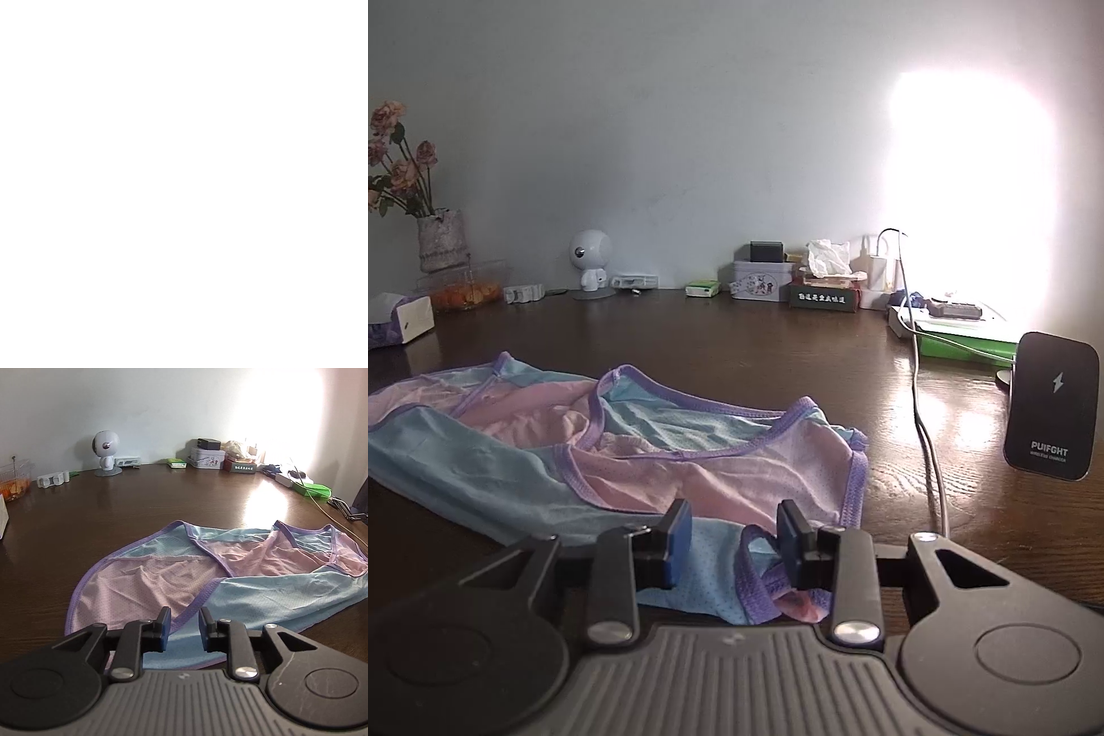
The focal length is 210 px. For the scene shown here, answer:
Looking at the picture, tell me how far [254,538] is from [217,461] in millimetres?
434

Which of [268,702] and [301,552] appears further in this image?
[301,552]

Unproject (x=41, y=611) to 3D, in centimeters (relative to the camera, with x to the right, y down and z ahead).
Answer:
(-16.8, 6.8, 20.1)

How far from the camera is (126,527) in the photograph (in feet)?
1.14

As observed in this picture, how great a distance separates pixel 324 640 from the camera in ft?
0.64

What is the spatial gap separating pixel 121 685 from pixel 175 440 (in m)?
0.74

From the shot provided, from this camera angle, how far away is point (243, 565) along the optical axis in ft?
0.91

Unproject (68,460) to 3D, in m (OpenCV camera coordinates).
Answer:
(-0.382, -0.308, 0.582)

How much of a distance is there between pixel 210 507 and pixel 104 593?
28.7 cm

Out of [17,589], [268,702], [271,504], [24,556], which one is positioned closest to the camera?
[268,702]

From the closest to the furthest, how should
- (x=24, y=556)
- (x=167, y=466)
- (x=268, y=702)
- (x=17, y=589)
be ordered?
1. (x=268, y=702)
2. (x=17, y=589)
3. (x=24, y=556)
4. (x=167, y=466)

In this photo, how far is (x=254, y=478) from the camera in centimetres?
63.7

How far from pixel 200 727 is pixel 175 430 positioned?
750 mm

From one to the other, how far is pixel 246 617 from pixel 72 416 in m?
0.71

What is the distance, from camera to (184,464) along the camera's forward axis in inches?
25.22

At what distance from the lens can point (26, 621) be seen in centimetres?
18.7

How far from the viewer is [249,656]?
68mm

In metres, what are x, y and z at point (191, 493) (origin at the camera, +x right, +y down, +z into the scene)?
(0.017, -0.135, 0.481)

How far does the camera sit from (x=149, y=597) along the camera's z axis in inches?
9.00

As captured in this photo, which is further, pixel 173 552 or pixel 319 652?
pixel 173 552

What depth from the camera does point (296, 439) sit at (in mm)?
744

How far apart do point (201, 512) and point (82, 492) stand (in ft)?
0.98

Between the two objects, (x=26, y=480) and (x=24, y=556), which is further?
(x=26, y=480)
